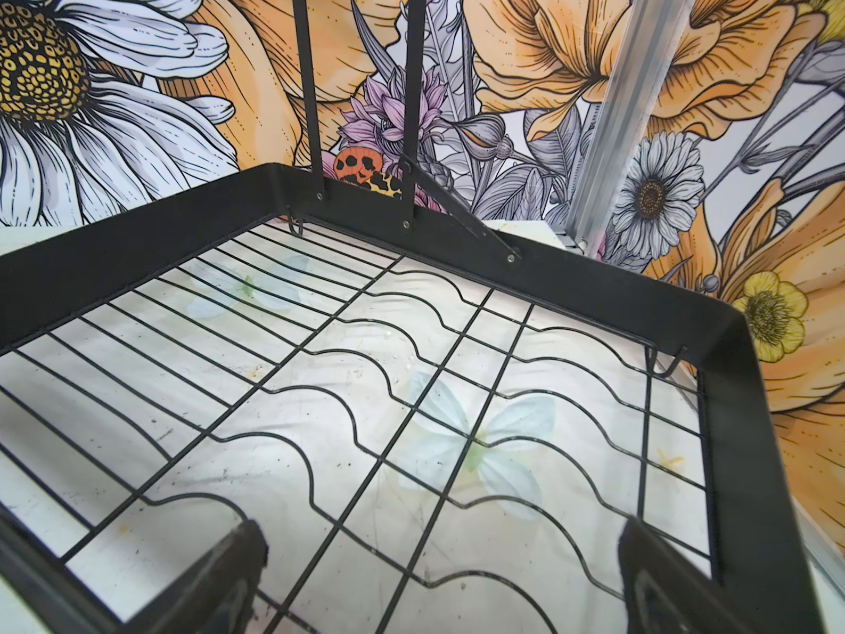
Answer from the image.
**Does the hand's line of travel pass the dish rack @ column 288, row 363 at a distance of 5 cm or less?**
No.

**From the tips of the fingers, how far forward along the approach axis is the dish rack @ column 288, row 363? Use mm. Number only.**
157

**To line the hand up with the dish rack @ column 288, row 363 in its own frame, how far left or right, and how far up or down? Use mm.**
left: 104, then down: 43

